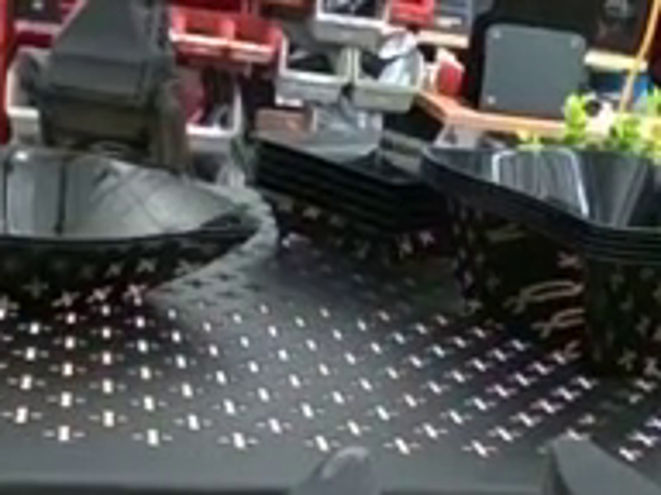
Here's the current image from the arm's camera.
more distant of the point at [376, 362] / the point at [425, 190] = The point at [425, 190].
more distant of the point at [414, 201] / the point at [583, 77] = The point at [583, 77].
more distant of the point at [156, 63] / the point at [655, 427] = The point at [156, 63].
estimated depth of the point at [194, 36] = 227.7 centimeters.
